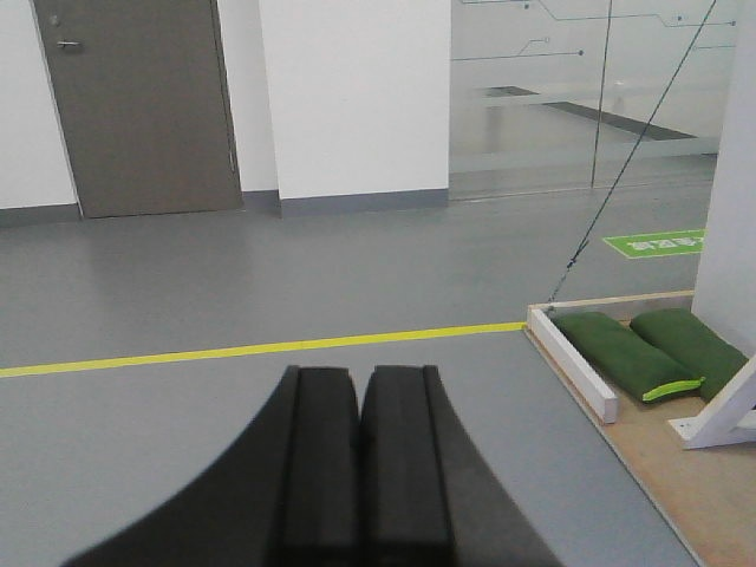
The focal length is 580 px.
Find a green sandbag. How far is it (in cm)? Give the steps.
Position in the image: (618, 353)
Endpoints: (563, 316), (678, 395)
Apparent span = √((678 - 563)² + (395 - 316)²) = 140 px
Physical span ≈ 39.6 cm
Depth = focal length · physical span / apparent span = 580 · 39.6 / 140 = 164.1 cm
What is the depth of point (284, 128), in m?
3.021
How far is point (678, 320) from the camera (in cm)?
175.8
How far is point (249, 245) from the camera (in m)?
2.807
